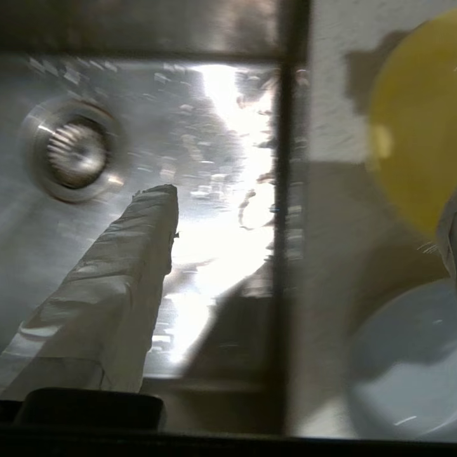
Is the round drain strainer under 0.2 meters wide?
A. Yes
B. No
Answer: A
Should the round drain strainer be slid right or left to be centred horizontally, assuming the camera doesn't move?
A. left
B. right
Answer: B
